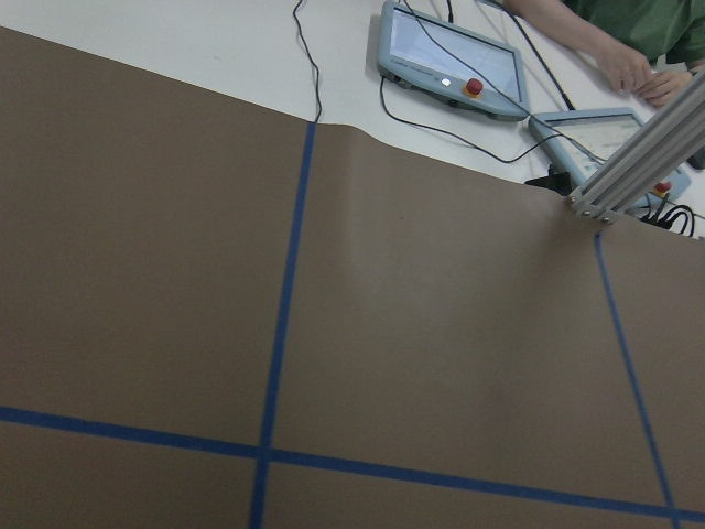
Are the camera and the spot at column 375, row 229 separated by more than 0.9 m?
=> no
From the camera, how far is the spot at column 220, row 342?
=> around 44.6 cm
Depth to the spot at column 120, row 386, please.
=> around 40.2 cm
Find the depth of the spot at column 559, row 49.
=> around 118.3 cm
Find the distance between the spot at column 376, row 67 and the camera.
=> around 91.0 cm
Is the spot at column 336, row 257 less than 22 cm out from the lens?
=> no
